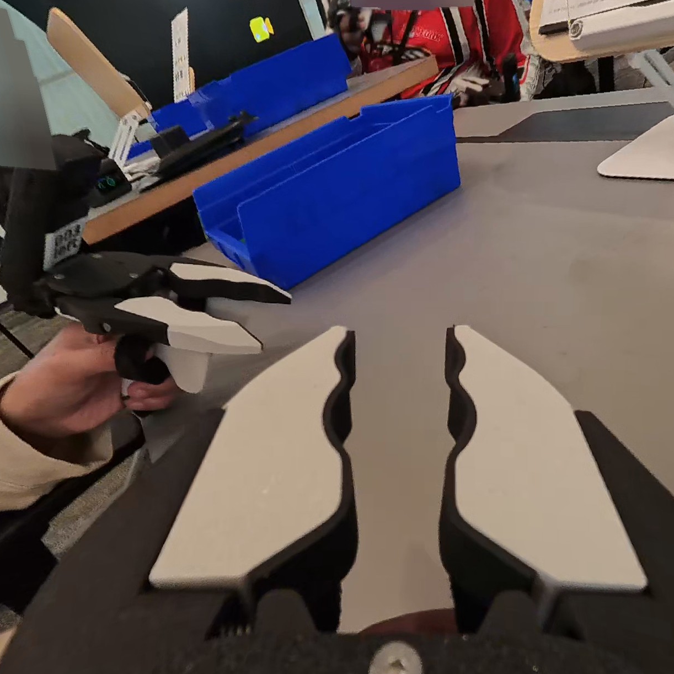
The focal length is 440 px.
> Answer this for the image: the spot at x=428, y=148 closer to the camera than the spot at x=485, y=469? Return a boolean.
False
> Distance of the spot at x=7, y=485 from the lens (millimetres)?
378
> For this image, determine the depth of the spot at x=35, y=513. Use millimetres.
426
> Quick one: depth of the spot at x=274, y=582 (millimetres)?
64
